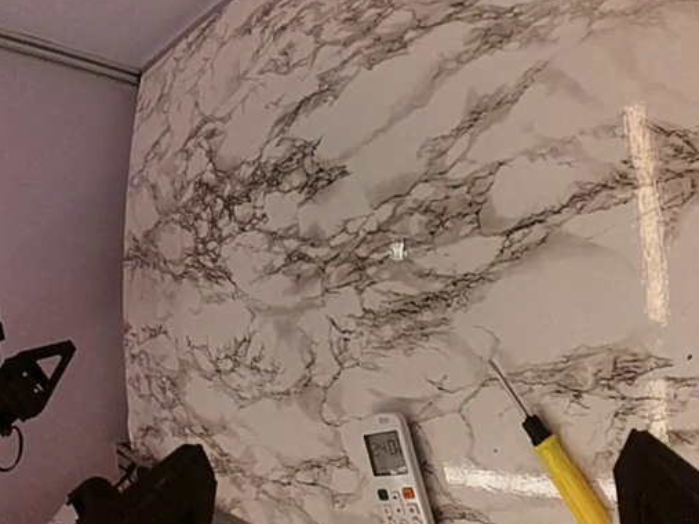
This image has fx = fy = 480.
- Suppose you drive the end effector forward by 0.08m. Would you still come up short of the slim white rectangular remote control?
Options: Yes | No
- Yes
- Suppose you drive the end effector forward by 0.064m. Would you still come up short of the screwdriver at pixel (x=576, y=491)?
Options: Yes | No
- Yes
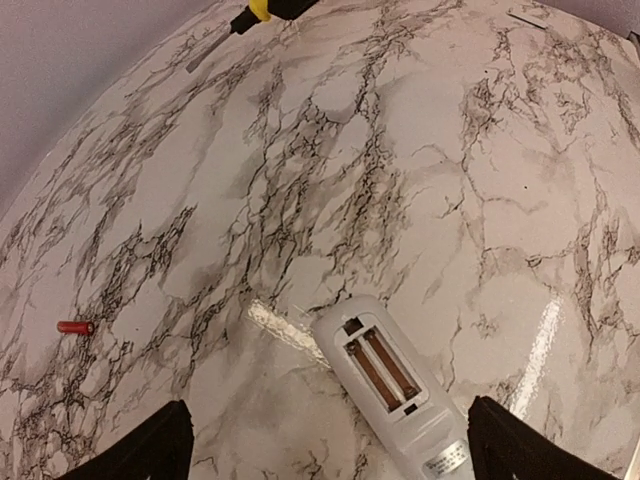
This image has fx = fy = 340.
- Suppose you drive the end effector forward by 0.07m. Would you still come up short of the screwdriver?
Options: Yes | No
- Yes
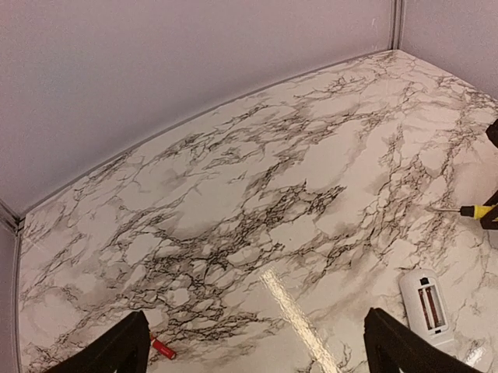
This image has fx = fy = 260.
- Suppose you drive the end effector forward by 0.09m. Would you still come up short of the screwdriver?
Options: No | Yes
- Yes
